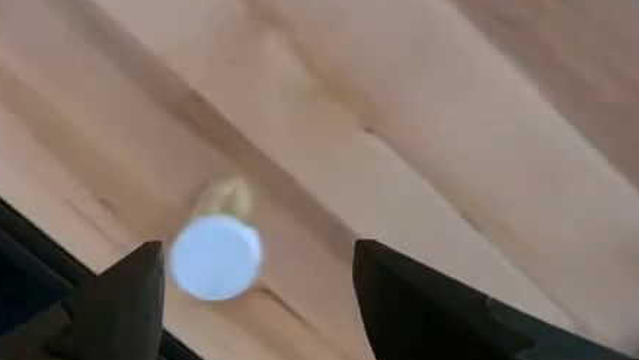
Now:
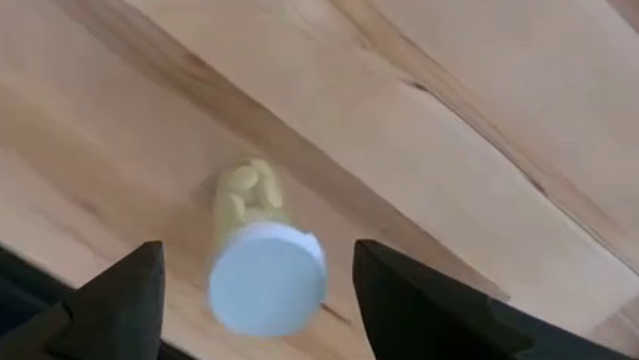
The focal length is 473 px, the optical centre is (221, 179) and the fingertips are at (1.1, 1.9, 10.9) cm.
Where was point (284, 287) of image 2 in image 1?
[227, 265]
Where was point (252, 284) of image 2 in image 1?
[203, 259]
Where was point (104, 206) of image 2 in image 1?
[116, 202]
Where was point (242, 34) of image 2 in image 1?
[233, 80]
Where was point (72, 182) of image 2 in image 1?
[94, 181]
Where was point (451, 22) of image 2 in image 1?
[396, 82]
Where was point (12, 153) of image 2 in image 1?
[52, 154]
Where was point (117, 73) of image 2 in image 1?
[135, 103]
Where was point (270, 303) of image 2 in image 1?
[216, 276]
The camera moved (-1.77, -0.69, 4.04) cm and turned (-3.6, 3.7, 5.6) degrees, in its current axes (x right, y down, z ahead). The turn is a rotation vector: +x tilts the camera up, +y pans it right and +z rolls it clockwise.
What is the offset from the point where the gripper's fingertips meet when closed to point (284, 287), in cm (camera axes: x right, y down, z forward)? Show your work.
Same point in image 1: (227, 265)
Lens distortion: small
With the camera's turn undone = (227, 265) rotated by (3.6, -3.7, -5.6) degrees = (203, 235)
Shift in x = 203 - 284 = -81 px
Pixels from centre = 203 - 221 = -18 px
Depth = (focal length * move right - pixels from centre * move ahead) / shift = (473 * (-1.77) - (-18) * 4.04) / (-81) = (-837.21 - (-72.72)) / (-81) = -764.49 / (-81) = 9.4 cm
Right of the camera = (x - centre x) * depth / focal length = (284 - 221) * 9.4 / 473 = 1.3 cm
Down from the camera = (y - centre y) * depth / focal length = (287 - 179) * 9.4 / 473 = 2.1 cm
From the fingertips = (right, down, depth) - fingertips = (1.3, 2.1, 9.4) - (1.1, 1.9, 10.9) = (0.2, 0.2, -1.5) cm
Would the fingertips close on that exact spot? yes
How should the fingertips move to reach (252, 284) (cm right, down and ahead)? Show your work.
Same point in image 1: (203, 259)
Lens distortion: small
With the camera's turn undone = (203, 259) rotated by (3.6, -3.7, -5.6) degrees = (179, 232)
Shift in x = 179 - 252 = -73 px
Pixels from centre = 179 - 221 = -42 px
Depth = (focal length * move right - pixels from centre * move ahead) / shift = (473 * (-1.77) - (-42) * 4.04) / (-73) = (-837.21 - (-169.68)) / (-73) = -667.53 / (-73) = 9.1 cm
Right of the camera = (x - centre x) * depth / focal length = (252 - 221) * 9.1 / 473 = 0.6 cm
Down from the camera = (y - centre y) * depth / focal length = (284 - 179) * 9.1 / 473 = 2.0 cm
From the fingertips = (right, down, depth) - fingertips = (0.6, 2.0, 9.1) - (1.1, 1.9, 10.9) = (-0.5, 0.1, -1.8) cm
Would the fingertips close on that exact spot? yes
